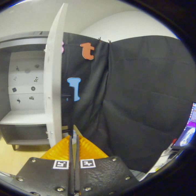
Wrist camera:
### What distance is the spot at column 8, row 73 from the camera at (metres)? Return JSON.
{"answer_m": 0.424}

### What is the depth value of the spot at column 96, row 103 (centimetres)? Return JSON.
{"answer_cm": 111.9}

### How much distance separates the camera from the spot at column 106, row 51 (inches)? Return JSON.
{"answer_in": 40.1}

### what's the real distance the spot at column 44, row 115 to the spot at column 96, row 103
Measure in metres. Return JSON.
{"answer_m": 0.682}

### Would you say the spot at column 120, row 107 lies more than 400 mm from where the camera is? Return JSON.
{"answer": true}

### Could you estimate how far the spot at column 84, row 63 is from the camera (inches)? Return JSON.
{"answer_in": 36.4}

